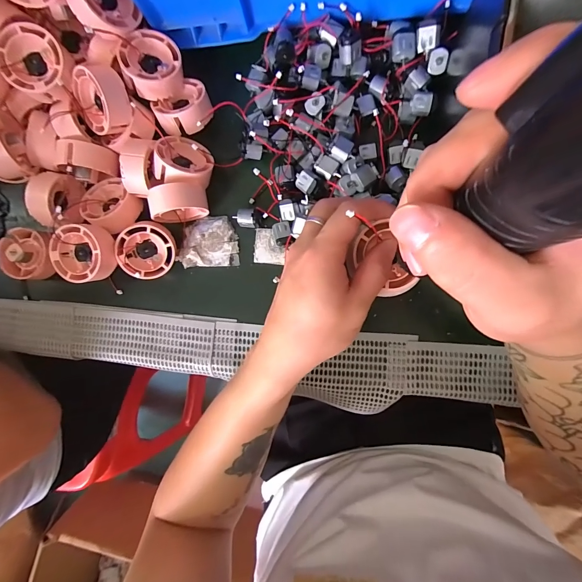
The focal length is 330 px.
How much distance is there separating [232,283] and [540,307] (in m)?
0.28

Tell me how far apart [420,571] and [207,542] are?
0.580 feet

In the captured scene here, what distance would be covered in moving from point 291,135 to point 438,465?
1.225 ft

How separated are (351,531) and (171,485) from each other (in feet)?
0.54

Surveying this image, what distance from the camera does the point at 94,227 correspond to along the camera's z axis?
1.055 feet

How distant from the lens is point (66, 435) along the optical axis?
0.52m

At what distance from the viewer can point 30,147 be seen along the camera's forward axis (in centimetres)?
31.9

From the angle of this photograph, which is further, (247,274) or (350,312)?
(247,274)

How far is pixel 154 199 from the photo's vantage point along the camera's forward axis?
31.5 cm

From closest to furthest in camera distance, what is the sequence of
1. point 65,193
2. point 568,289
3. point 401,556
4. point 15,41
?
1. point 568,289
2. point 401,556
3. point 15,41
4. point 65,193

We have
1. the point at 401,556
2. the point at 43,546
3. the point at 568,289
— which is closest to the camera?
the point at 568,289

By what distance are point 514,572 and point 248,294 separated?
305 mm

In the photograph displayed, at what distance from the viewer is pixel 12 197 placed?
1.275 feet

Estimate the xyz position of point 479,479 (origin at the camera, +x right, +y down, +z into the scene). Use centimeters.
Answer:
(20.1, 20.1, 35.1)

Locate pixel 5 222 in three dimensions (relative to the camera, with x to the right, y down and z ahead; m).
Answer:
(-0.335, -0.080, 0.386)

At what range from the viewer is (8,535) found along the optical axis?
0.87 metres

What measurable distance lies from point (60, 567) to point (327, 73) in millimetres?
1174

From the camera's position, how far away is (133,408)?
726 millimetres

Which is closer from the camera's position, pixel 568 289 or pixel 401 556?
pixel 568 289

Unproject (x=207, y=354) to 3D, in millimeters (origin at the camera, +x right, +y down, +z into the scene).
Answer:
(-90, 68, 352)

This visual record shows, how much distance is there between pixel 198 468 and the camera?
28.7 cm

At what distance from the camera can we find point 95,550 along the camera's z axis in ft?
2.70

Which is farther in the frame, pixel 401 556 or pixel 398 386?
pixel 398 386
